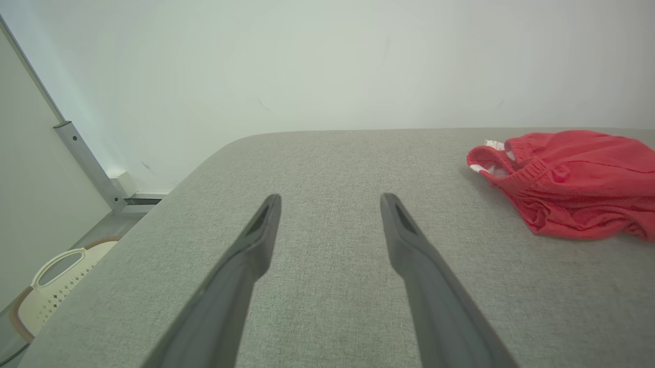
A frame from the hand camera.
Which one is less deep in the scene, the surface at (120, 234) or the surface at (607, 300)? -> the surface at (607, 300)
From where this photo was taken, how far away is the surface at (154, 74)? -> 66.7 cm
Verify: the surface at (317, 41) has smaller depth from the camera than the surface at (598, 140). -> nope
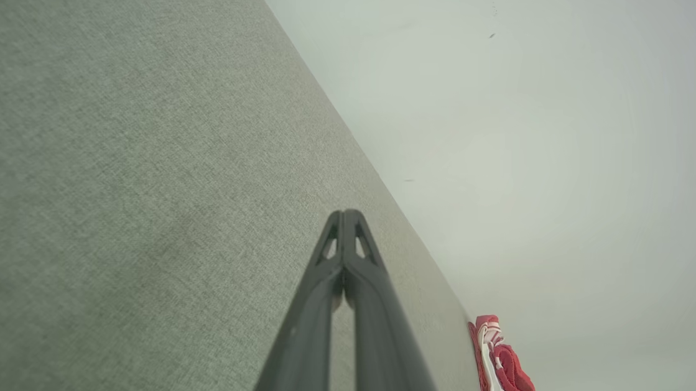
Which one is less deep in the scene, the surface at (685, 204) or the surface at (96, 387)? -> the surface at (96, 387)
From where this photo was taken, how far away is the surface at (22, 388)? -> 9.8 cm
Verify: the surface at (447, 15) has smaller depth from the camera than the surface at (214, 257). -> nope
